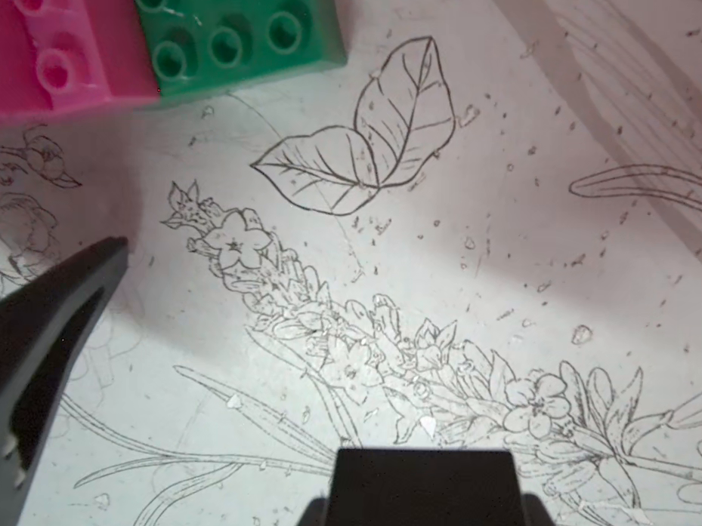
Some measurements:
Prompt: Is the black brick at (420, 501) nearer to the point the photo was taken from than the green brick at (236, 21)? True or false?
Response: True

Prompt: Pixel (580, 57) closer than 30 cm to the lens? True or false?
Response: True

Prompt: please estimate depth for pixel (331, 133)
Answer in cm. Leave out the unit.
Response: 15.5

Prompt: Pixel (425, 105) and pixel (258, 184): which of them is farther from the lens?
Response: pixel (258, 184)

Prompt: How do pixel (245, 444) and pixel (591, 522) compare, which is closer to the camera?
Response: pixel (591, 522)

Prompt: I'd like the distance from the camera to pixel (403, 76). Answer in cm. Leave out the unit.
Response: 14.4

